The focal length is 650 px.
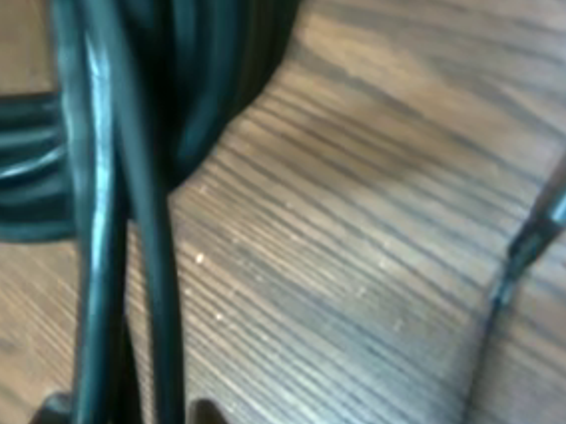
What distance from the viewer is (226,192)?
8.12 inches

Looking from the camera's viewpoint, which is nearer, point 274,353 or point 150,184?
point 150,184

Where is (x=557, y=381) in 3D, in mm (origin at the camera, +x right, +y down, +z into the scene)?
(63, 40, 171)

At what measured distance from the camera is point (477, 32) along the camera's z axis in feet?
0.57

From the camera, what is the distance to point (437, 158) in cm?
17.9

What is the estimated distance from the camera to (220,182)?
207mm

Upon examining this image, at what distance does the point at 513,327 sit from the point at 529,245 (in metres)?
0.02

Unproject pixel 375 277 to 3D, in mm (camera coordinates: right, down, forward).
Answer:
(24, 18, 188)

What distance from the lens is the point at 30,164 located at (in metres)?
0.08

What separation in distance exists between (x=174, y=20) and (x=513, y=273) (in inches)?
4.94

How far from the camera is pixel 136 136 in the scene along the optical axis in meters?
0.07

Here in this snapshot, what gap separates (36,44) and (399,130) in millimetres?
145

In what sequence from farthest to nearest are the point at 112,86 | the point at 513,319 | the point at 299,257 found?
the point at 299,257
the point at 513,319
the point at 112,86

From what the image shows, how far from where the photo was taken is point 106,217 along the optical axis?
73 mm

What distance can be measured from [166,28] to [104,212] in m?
0.02

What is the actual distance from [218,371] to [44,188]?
138mm

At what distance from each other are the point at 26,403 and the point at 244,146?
0.14 metres

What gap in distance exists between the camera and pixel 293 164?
0.644 feet

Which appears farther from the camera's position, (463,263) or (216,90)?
(463,263)

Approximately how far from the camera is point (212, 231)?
20.9cm

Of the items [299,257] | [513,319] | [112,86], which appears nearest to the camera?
[112,86]

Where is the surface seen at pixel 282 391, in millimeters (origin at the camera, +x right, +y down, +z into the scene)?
(-1, 54, 201)

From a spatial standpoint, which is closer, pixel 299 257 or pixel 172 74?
pixel 172 74
